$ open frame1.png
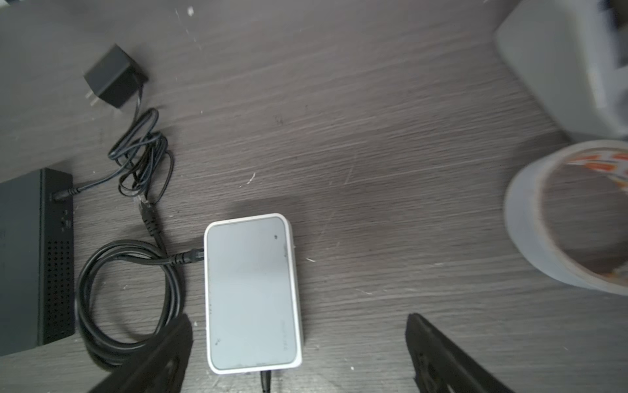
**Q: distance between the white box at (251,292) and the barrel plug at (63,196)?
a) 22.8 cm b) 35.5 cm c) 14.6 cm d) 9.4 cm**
a)

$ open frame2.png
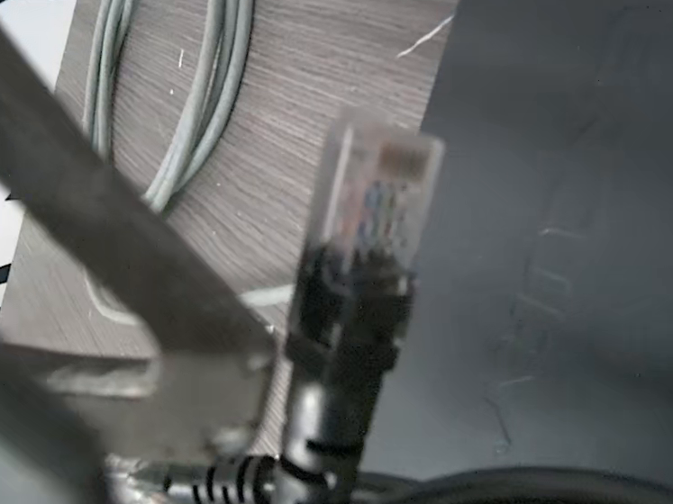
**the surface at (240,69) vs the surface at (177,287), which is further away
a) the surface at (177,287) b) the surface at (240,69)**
b)

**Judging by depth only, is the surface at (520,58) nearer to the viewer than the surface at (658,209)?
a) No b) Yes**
a)

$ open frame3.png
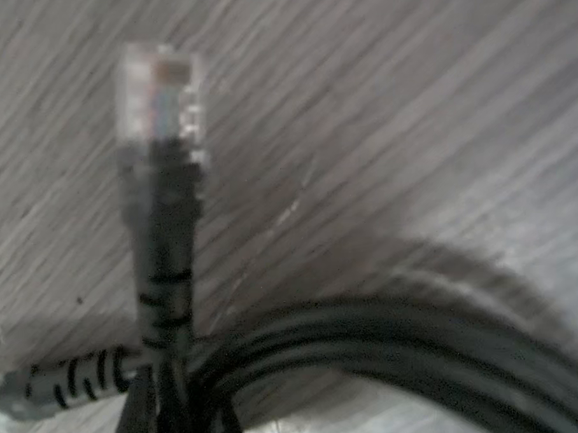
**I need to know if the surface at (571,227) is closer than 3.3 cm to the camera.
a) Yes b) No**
b)

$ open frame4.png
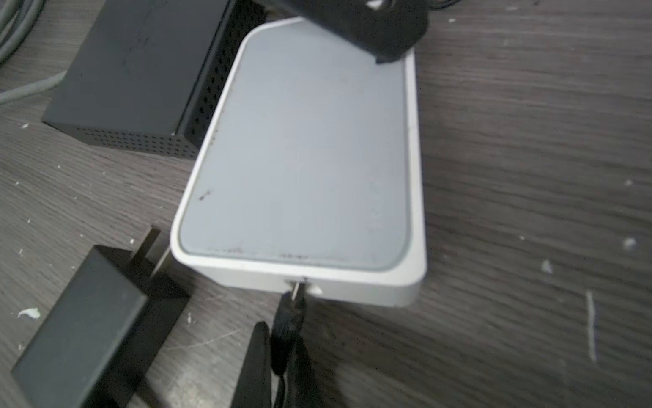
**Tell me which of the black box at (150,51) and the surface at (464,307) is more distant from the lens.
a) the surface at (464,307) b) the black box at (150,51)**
b)

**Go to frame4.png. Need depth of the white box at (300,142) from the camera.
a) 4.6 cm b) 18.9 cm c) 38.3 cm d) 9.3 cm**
d)

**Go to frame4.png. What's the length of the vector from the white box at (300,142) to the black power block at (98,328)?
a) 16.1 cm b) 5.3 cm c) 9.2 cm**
c)

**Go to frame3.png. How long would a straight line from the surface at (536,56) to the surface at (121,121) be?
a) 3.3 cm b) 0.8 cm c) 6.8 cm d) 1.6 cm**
c)

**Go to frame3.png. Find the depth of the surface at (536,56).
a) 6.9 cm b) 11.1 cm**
a)

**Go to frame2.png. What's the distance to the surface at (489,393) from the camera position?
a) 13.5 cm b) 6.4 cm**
a)

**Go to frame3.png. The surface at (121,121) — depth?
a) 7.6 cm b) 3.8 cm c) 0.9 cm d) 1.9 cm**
a)

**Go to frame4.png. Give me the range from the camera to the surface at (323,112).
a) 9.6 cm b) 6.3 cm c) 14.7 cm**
a)

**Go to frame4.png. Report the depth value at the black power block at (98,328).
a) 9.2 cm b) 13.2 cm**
a)

